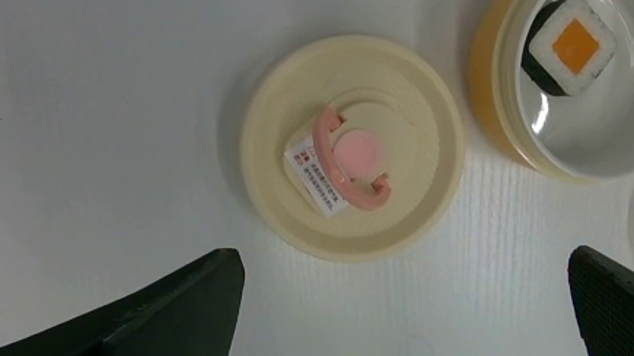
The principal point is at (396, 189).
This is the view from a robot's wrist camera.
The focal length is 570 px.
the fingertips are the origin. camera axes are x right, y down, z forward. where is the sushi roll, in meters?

0.086, -0.093, 0.138

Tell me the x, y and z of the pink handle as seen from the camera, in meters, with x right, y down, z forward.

-0.033, -0.032, 0.275

